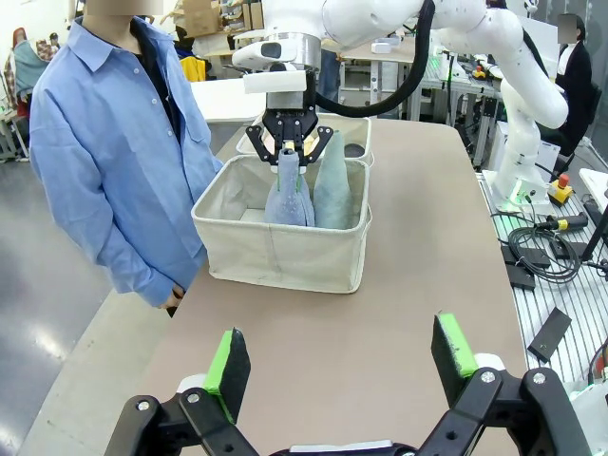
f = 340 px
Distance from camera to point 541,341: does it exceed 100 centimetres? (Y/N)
N.
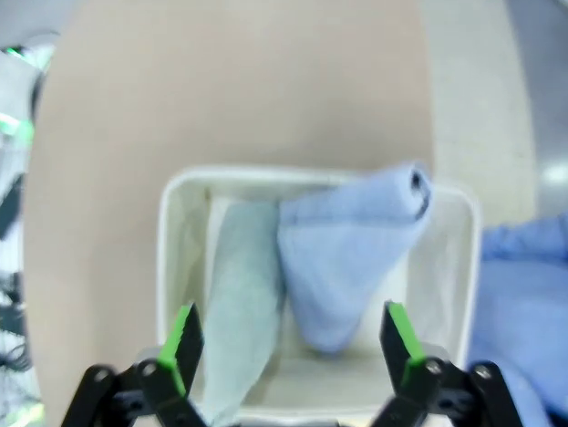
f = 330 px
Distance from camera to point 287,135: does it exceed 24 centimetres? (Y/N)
Y.
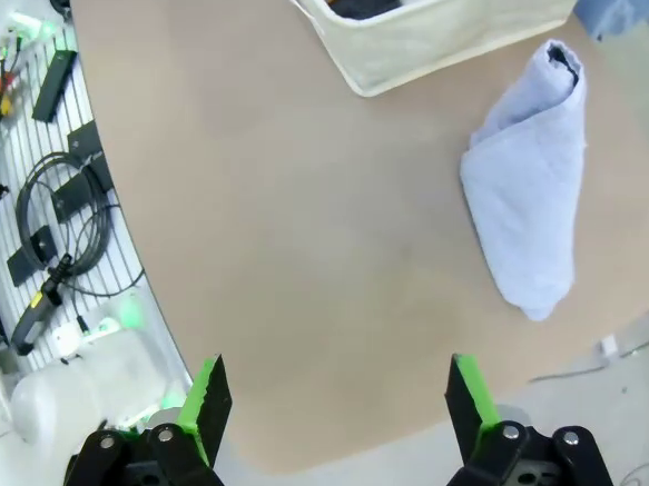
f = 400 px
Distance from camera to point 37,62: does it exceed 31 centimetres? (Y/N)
Y.
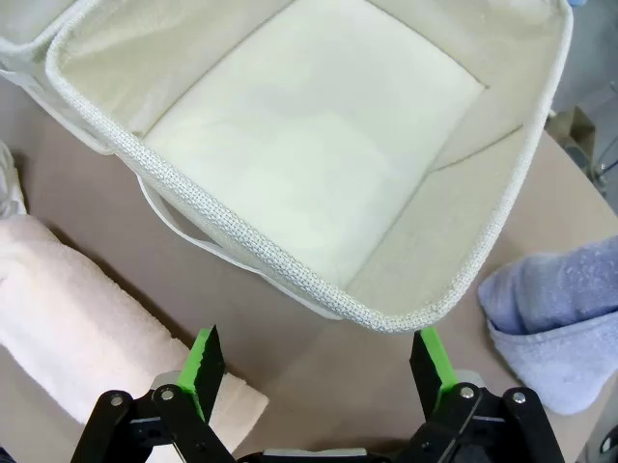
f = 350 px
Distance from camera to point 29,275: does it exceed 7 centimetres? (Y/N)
Y.
